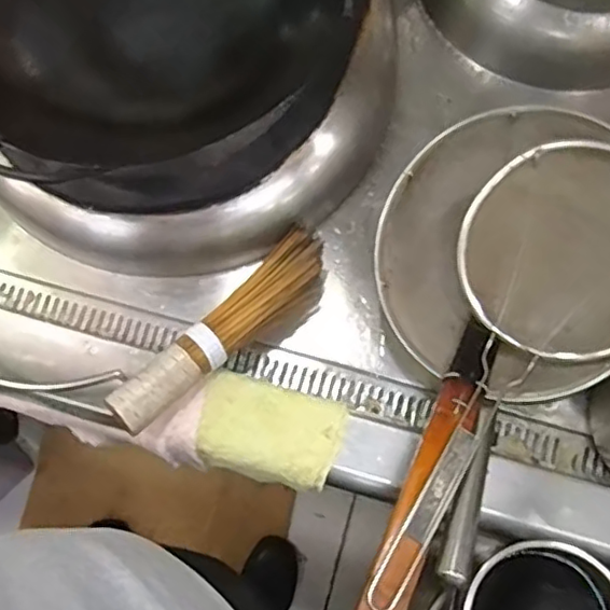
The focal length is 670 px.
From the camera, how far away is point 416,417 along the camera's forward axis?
0.757 meters

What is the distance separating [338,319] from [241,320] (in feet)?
1.737

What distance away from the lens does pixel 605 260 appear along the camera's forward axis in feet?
2.236

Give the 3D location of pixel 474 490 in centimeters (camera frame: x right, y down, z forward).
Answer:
(16.3, 18.1, 63.4)

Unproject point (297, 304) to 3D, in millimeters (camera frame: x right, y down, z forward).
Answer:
(-8, 1, 758)

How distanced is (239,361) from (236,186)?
19.8 centimetres

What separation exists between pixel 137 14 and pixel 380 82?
0.970 feet

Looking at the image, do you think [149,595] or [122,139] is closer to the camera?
[149,595]

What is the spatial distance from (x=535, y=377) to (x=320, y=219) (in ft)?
1.023

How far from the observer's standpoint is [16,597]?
37.3 cm

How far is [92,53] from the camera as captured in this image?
2.300 ft

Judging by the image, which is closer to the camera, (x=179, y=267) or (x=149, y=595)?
(x=149, y=595)

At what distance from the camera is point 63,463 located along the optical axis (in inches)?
54.04

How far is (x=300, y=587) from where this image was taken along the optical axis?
134.0 centimetres

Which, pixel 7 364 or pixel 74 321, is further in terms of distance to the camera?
pixel 74 321

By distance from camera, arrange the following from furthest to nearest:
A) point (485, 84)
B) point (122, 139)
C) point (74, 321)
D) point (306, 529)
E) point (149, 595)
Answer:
point (306, 529)
point (485, 84)
point (74, 321)
point (122, 139)
point (149, 595)

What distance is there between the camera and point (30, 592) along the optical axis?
1.242 ft

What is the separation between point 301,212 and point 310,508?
83.2 centimetres

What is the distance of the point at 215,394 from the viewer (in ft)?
2.312

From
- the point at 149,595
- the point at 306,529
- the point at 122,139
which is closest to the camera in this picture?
the point at 149,595

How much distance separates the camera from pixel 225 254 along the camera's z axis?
31.46 inches

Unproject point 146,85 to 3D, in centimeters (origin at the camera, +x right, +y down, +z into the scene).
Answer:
(-17.8, -24.3, 75.9)

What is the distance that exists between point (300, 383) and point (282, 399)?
64mm
